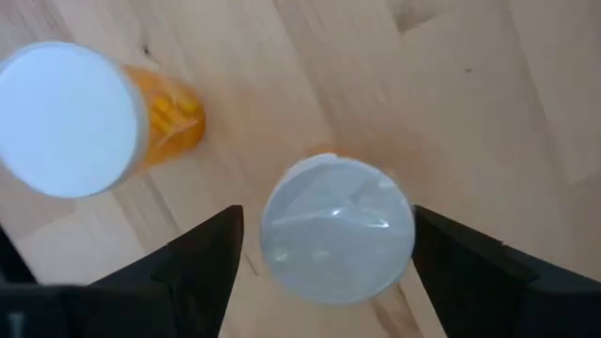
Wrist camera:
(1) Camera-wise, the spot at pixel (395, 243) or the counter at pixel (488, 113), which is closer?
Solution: The spot at pixel (395, 243)
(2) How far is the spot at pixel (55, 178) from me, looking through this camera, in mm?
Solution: About 87 mm
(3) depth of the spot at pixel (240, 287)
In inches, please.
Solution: About 6.4 in
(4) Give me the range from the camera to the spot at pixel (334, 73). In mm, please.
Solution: About 143 mm
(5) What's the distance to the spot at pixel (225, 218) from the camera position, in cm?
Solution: About 9.4 cm
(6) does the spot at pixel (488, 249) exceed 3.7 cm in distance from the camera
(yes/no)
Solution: Yes
